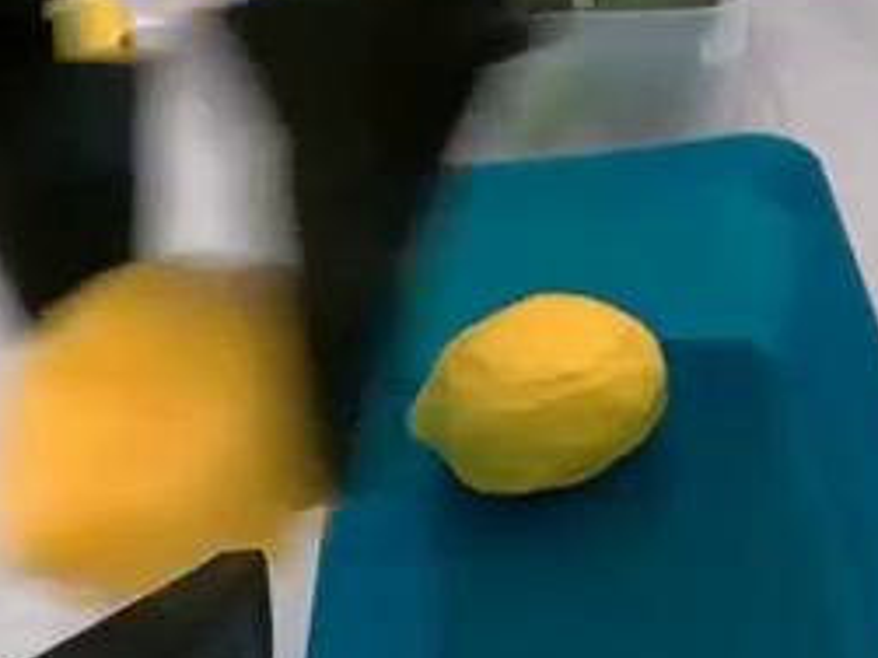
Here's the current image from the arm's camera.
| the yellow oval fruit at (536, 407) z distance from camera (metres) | 0.288 |
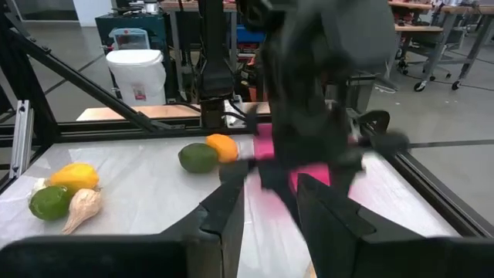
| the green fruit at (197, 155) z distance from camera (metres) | 0.458 |
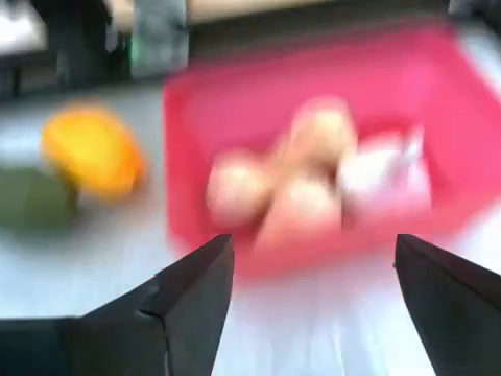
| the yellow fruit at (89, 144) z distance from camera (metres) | 0.204 |
